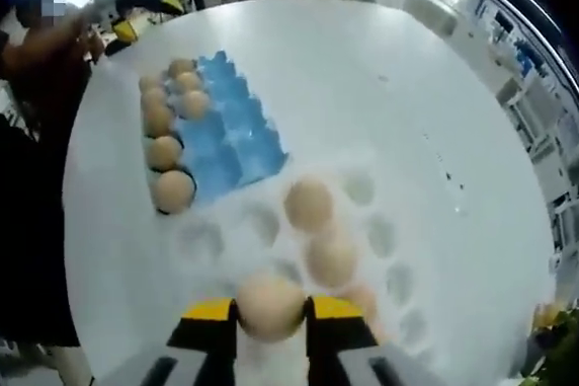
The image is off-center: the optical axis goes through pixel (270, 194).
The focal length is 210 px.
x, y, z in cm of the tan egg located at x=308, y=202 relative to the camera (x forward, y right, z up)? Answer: (16.9, 2.9, -0.3)
